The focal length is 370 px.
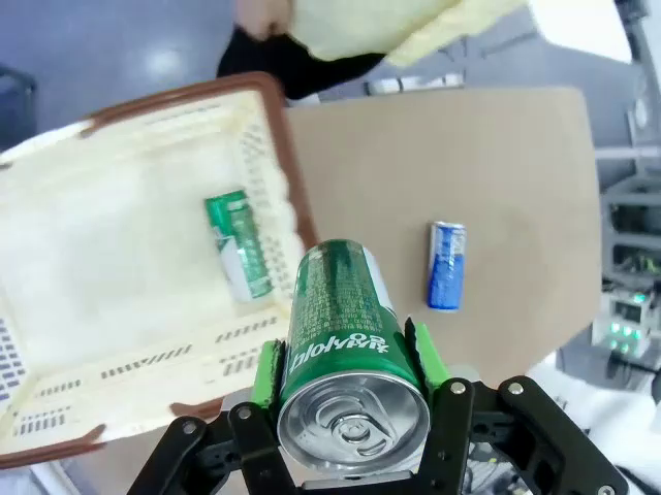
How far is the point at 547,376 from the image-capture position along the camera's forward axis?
848 mm

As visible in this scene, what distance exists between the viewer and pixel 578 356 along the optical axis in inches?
87.73

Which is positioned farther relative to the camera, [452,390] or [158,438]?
[158,438]

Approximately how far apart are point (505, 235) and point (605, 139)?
7.894 ft

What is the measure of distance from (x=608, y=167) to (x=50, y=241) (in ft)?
10.033

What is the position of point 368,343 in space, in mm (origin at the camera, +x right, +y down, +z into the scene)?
(13, 30, 122)

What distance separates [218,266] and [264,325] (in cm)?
9.9

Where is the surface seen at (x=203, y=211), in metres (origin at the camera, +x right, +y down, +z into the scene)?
(-0.157, -0.052, 0.447)

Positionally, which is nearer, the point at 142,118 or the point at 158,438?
the point at 142,118

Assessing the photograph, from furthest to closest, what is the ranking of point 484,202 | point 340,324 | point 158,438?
1. point 484,202
2. point 158,438
3. point 340,324

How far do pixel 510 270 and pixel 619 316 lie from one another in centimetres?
234.6

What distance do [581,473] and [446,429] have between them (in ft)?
0.129

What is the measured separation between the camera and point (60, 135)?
0.217 m

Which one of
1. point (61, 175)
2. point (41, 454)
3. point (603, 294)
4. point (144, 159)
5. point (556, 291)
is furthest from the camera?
point (603, 294)

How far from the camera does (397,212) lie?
0.551 metres

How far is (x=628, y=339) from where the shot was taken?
6.937 ft

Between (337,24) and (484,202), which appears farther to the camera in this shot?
(484,202)

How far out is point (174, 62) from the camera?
1.115 meters

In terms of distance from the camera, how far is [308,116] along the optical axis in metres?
0.483

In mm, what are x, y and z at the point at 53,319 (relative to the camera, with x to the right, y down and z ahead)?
(-357, 85, 386)

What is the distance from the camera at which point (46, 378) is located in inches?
14.79

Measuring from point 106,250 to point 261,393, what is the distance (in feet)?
1.279

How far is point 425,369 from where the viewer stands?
0.120 m
